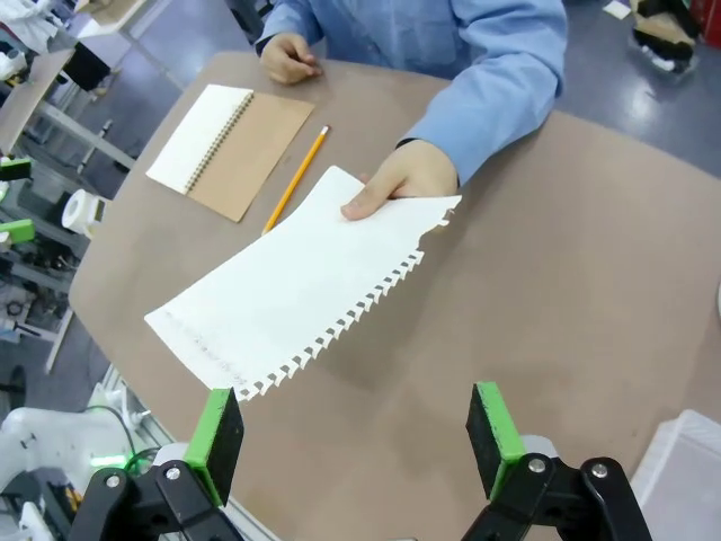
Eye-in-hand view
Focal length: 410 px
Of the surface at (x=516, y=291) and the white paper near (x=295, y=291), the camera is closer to the white paper near (x=295, y=291).
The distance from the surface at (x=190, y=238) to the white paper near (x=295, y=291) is 371 millimeters.
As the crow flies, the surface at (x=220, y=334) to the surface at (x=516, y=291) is 282 millimeters.
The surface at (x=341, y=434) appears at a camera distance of 410 millimeters.
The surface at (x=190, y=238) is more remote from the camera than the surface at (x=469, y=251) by 156 millimeters.
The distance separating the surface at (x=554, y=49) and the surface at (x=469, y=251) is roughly 280 millimeters.
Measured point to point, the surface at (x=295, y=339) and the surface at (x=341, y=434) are 209 millimeters apart.
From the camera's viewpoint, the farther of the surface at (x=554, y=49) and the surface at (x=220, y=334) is the surface at (x=554, y=49).
